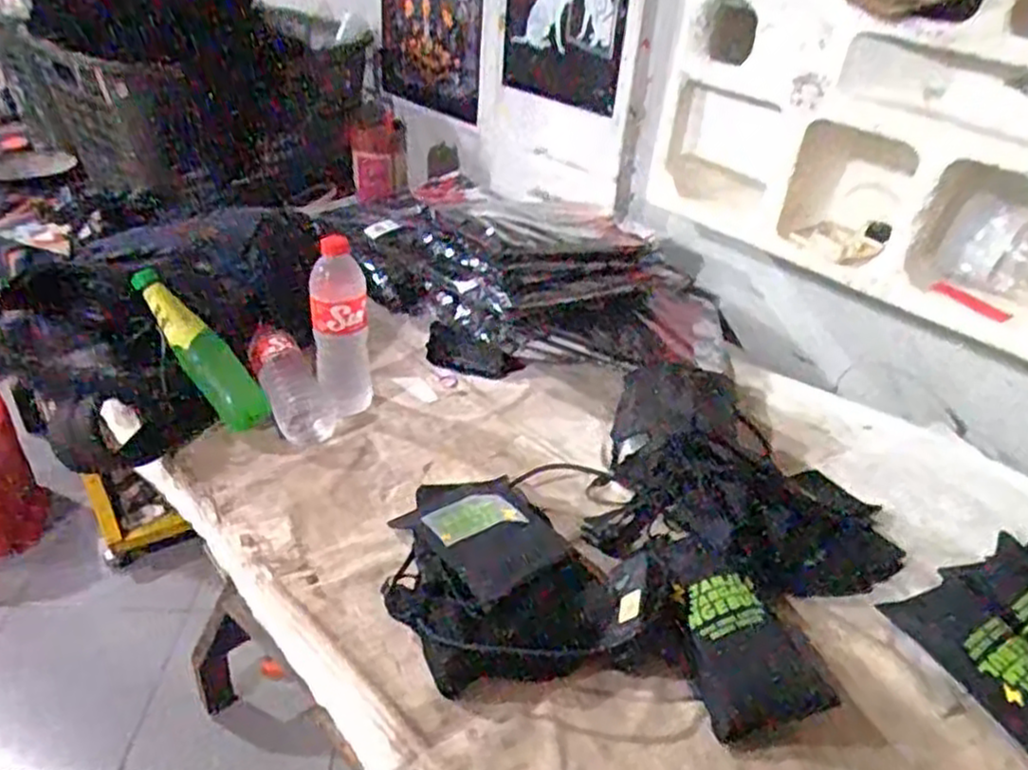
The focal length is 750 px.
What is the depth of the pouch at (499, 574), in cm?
70.7
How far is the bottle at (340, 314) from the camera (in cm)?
91.3
